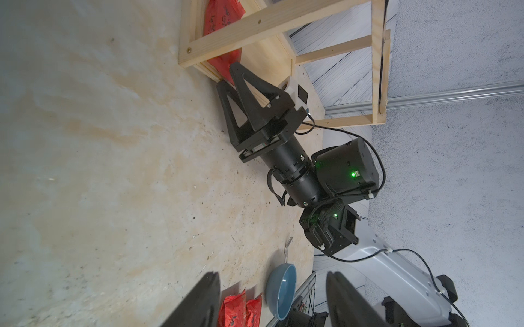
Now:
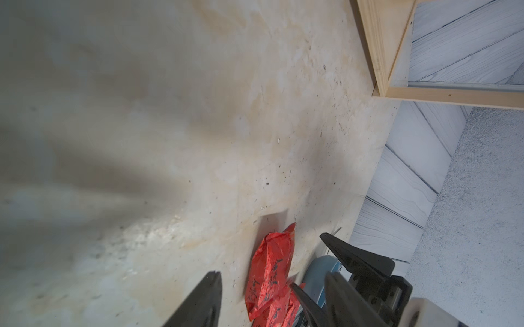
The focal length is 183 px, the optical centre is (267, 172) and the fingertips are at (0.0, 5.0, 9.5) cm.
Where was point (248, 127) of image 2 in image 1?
[165, 186]
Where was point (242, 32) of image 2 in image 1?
[146, 137]
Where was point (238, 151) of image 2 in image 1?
[161, 202]
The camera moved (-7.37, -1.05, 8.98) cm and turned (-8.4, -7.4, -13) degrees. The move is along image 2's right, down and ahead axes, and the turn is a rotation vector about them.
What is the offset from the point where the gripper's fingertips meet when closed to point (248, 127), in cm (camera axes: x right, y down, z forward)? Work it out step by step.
Match in image 1: (165, 186)
Lens distortion: small
Without the rotation = (165, 186) rotated by (8.4, 7.4, 13) degrees = (196, 140)
Disparity in x = 196 - 248 = -52 px
Pixels from centre = 196 - 267 = -71 px
Depth = (focal length · move right - pixels from centre · move ahead) / disparity = (183 · (-7.37) - (-71) · 8.98) / (-52) = (-1348.71 - (-637.58)) / (-52) = -711.13 / (-52) = 13.7 cm
Right of the camera ≈ -1.5 cm
Down from the camera ≈ -3.2 cm
From the fingertips = (right, down, depth) - fingertips = (-1.5, -3.2, 13.7) - (0.0, 5.0, 9.5) = (-1.5, -8.2, 4.2) cm
Between the fingers? no
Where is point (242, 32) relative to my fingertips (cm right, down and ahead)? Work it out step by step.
Match in image 1: (146, 137)
Lens distortion: small
Without the rotation = (146, 137) rotated by (8.4, 7.4, 13) degrees = (186, 88)
Disparity in x = 186 - 242 = -56 px
Pixels from centre = 186 - 267 = -81 px
Depth = (focal length · move right - pixels from centre · move ahead) / disparity = (183 · (-7.37) - (-81) · 8.98) / (-56) = (-1348.71 - (-727.38)) / (-56) = -621.33 / (-56) = 11.1 cm
Right of the camera ≈ -1.5 cm
Down from the camera ≈ -8.0 cm
From the fingertips = (right, down, depth) - fingertips = (-1.5, -8.0, 11.1) - (0.0, 5.0, 9.5) = (-1.5, -13.0, 1.6) cm
Between the fingers? no
